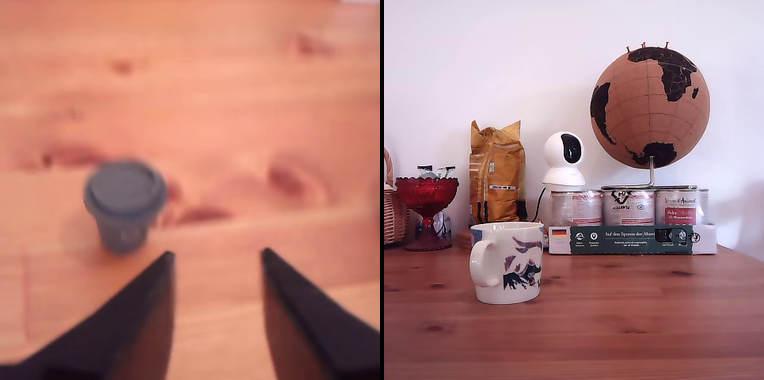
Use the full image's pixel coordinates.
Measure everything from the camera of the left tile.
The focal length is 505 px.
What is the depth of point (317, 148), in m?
0.32
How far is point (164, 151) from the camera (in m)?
0.30
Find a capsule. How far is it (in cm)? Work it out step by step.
Position in the image: (125, 204)
Endpoints: (94, 218), (166, 188)
Apparent size = sqrt((166 - 94)^2 + (218 - 188)^2) = 78 px
True size: about 3.3 cm
Depth = focal length * true size / apparent size = 505 * 3.3 / 78 = 21.4 cm
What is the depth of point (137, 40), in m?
0.38
